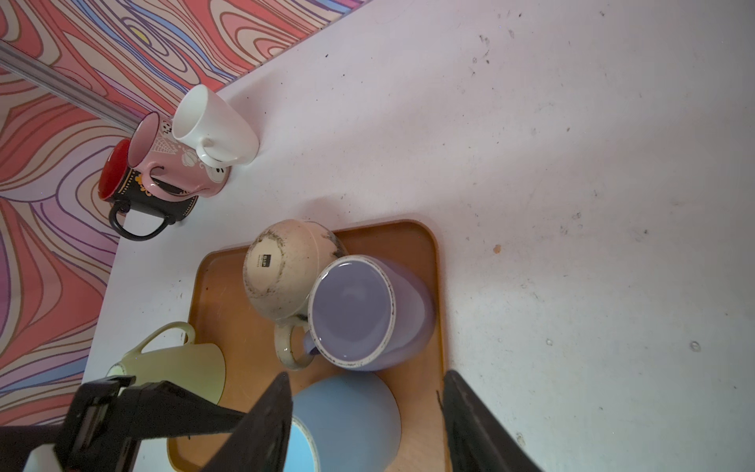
In a camera frame with z pointing forward, is the z-offset from the cream mug seen at column 190, row 364 to the purple mug seen at column 371, row 323 positive or negative?
negative
Is the claim 'the purple mug seen at column 371, row 323 is nearer the camera than the cream mug seen at column 190, row 364' true?
yes
If the purple mug seen at column 371, row 323 slides left in the image, does the sideways gap between it and the white mug seen at column 210, row 128 get smaller?
yes
Claim one: the purple mug seen at column 371, row 323 sits left of the white mug seen at column 210, row 128. Claim two: the purple mug seen at column 371, row 323 sits right of the white mug seen at column 210, row 128. Which claim is false, the second claim or the first claim?
the first claim
Counting pixel rows from the top of the image, which of the white mug seen at column 210, row 128 or the purple mug seen at column 371, row 323 has the higher row index?
the purple mug
Would the white mug seen at column 210, row 128 need a longer hook than the blue mug seen at column 344, row 436 to pull it in to the camera?
yes
